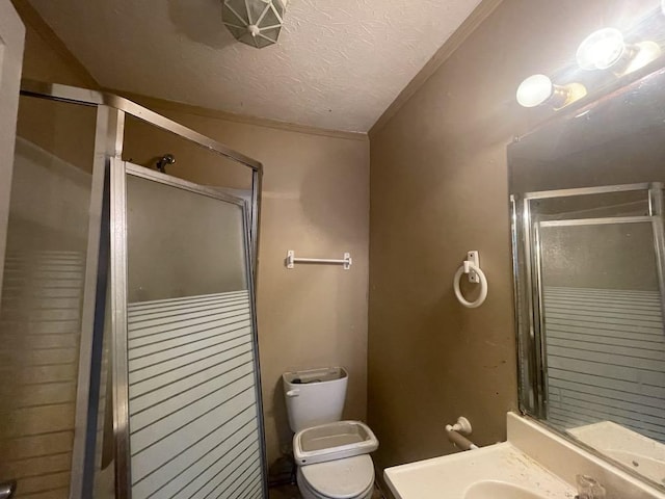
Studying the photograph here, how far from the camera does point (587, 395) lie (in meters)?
0.82

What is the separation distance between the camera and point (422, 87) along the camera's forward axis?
1570mm

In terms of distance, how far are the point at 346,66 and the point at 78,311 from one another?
1.61 metres

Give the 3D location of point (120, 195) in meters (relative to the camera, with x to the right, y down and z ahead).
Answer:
(-0.71, -0.18, 0.94)

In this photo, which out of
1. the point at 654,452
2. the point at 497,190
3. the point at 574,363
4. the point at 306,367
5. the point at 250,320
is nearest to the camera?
the point at 654,452

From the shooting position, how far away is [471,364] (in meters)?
1.16

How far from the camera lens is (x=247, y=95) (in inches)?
70.2

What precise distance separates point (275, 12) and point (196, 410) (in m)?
1.56

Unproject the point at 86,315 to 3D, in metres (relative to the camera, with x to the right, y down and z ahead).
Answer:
(-0.78, 0.21, 0.89)

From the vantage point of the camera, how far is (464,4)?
1.14 metres

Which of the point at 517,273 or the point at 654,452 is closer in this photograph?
the point at 654,452

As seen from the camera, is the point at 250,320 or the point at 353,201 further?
the point at 353,201

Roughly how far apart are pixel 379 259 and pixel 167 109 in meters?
1.77

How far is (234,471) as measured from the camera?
113 cm

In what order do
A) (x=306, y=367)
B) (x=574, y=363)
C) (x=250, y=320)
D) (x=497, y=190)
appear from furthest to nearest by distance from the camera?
(x=306, y=367) > (x=250, y=320) > (x=497, y=190) > (x=574, y=363)

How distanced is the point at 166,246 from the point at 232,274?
0.34 metres

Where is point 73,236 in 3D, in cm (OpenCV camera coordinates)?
(-91, -5, 98)

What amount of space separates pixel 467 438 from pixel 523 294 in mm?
666

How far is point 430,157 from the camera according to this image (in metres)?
1.47

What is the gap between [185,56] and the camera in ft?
4.83

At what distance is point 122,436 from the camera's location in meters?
0.82

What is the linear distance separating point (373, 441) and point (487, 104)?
1.80m

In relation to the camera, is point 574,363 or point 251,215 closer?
point 574,363
